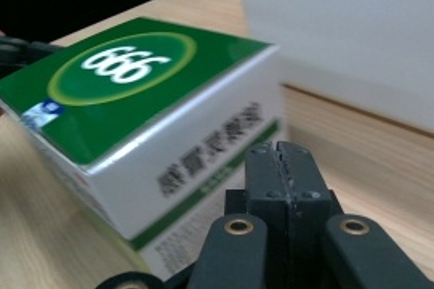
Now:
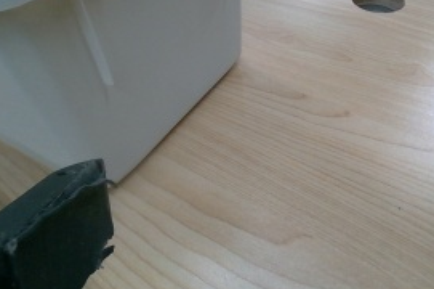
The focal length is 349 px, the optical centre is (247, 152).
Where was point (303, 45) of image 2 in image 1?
out of view
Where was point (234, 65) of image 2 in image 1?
out of view
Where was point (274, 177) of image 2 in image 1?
out of view
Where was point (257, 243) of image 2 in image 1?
out of view
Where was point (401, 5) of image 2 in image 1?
out of view
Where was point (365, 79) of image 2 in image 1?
out of view
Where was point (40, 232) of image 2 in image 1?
on the gripper
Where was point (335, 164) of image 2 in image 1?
out of view
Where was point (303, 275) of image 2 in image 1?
out of view
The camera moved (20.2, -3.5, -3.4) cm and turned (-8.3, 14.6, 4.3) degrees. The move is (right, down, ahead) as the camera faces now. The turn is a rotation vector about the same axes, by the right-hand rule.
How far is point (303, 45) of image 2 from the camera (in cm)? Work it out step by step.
Match in image 1: out of view, so can't triangulate
Depth ≈ 28.9 cm
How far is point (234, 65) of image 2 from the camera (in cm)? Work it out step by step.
Match in image 1: out of view, so can't triangulate
Depth ≈ 27.5 cm
